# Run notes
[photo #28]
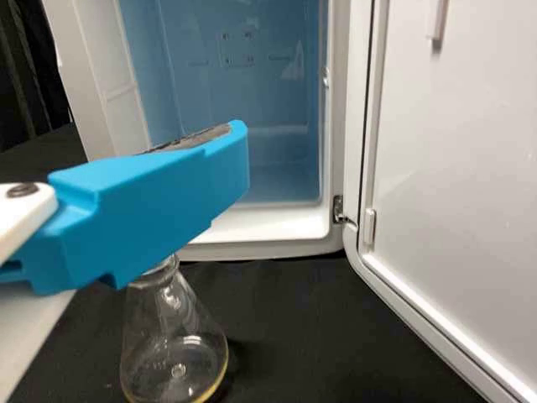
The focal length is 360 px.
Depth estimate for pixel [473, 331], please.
25.2 cm
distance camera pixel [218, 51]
49.9 cm
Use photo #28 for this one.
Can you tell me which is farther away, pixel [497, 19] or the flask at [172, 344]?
the flask at [172, 344]
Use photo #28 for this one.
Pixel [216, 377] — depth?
27.5 cm
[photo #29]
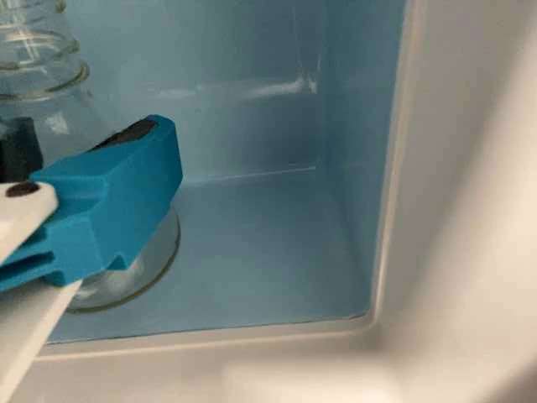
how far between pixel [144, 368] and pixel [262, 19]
18.4 cm
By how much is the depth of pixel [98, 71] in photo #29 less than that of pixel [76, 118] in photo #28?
13.5 cm
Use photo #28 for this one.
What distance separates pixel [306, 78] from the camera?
50.6 cm
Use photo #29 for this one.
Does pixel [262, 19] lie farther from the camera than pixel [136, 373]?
yep
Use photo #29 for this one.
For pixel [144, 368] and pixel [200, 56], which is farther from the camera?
pixel [200, 56]
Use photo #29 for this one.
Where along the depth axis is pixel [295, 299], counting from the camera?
17.9 cm
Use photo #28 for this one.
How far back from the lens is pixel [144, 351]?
26.3 cm
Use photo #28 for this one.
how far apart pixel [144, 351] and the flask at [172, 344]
1.9 cm
